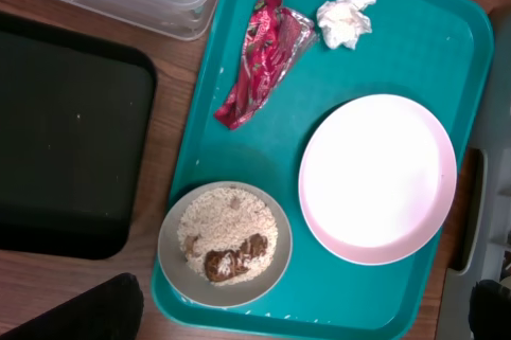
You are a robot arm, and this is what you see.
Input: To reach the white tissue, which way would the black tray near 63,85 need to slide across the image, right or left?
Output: right
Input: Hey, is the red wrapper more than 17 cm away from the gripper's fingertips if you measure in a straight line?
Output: yes
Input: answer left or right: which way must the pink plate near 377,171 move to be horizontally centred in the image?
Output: left
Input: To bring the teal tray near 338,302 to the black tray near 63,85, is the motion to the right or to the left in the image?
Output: left
